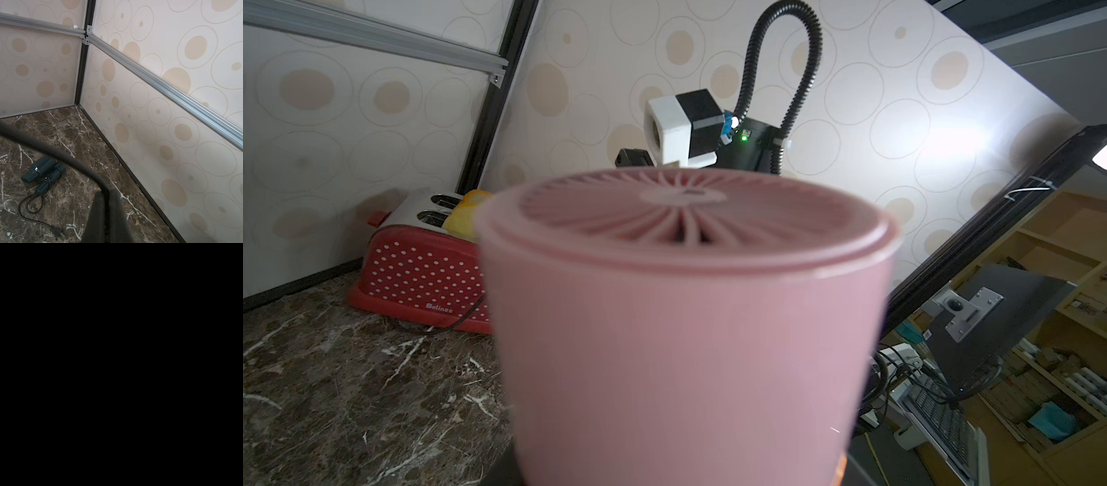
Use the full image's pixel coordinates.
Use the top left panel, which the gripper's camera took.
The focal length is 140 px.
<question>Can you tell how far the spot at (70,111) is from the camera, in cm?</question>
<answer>Roughly 85.5 centimetres</answer>
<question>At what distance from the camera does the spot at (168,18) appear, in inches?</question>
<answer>Roughly 17.8 inches</answer>
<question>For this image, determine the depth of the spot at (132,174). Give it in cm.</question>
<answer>Roughly 70.6 centimetres</answer>
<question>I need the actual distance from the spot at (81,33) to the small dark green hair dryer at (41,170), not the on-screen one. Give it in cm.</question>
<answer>Roughly 66.2 centimetres</answer>
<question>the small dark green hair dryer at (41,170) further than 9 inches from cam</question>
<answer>Yep</answer>
